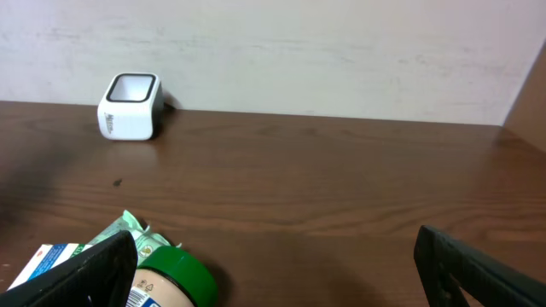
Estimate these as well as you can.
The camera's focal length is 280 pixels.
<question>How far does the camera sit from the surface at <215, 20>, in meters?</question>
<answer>0.528m.</answer>
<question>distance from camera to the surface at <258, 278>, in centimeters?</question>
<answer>The depth is 27.1cm.</answer>
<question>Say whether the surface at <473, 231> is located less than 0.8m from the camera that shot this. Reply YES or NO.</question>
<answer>YES</answer>
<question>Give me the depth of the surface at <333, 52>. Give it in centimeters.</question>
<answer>I'd say 55.7cm.</answer>
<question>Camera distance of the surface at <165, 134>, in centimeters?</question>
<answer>The surface at <165, 134> sits about 51.5cm away.</answer>
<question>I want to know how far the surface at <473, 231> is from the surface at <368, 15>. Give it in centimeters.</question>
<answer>Approximately 40.8cm.</answer>
